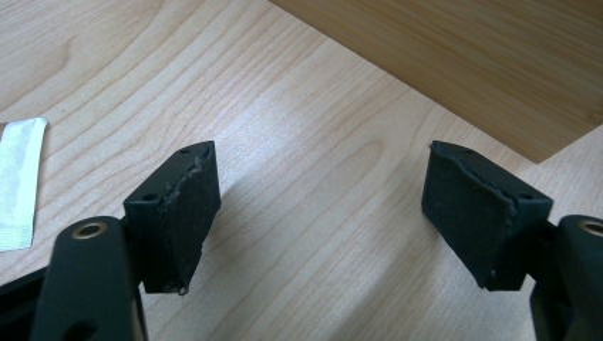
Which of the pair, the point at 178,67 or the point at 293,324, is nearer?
the point at 293,324

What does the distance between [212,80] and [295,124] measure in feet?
0.131

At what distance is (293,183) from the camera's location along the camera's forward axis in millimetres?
107

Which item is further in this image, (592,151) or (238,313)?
(592,151)

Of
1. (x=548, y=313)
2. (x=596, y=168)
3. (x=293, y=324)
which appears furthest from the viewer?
(x=596, y=168)

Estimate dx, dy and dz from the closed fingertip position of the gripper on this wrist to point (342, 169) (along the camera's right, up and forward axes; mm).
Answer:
(4, 2, -2)

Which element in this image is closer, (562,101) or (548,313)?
(548,313)

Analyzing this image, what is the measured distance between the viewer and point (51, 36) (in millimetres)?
135

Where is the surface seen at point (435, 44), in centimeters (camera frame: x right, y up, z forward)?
(4.6, 4.3, 10.4)

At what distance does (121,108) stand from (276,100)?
0.197 feet

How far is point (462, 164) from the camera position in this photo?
0.077 meters

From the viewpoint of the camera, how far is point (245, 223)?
0.332 feet

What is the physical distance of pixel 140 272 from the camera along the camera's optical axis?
6.7 centimetres

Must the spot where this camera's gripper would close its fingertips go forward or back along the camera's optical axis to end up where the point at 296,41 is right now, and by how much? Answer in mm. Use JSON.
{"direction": "forward", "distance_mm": 23}

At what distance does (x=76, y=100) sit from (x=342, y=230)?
11.4cm

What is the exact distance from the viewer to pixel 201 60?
0.130 m

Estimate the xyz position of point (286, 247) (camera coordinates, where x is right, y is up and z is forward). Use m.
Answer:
(-0.005, -0.024, 0.098)

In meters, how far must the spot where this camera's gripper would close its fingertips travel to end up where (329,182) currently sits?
0.005

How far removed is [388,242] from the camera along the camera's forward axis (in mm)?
99

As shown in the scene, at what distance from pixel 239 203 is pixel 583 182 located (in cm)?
12.1

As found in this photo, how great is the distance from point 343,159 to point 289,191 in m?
0.023

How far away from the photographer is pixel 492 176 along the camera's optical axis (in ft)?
0.232

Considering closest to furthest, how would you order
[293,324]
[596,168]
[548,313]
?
[548,313] < [293,324] < [596,168]

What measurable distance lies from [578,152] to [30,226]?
19.2 cm

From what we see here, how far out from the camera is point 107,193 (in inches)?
4.13

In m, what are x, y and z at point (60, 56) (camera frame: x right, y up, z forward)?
(-0.103, 0.049, 0.130)

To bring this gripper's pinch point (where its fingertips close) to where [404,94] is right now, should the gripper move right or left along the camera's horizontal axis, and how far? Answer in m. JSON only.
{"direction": "right", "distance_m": 0.031}
